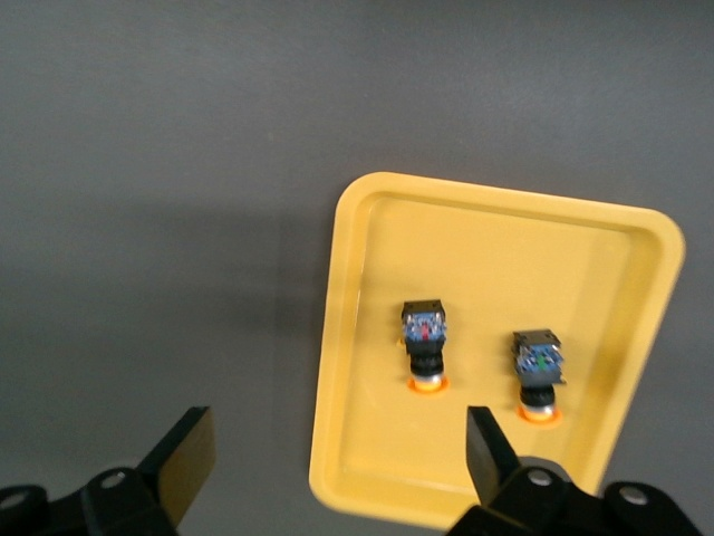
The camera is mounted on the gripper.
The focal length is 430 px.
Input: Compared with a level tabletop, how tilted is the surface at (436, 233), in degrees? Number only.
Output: 1
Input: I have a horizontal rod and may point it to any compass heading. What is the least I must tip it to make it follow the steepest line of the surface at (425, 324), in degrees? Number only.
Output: 15
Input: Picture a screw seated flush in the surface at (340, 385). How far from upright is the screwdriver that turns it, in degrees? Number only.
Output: 61
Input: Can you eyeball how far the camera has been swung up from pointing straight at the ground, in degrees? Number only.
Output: 19
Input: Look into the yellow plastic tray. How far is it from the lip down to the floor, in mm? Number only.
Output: 29
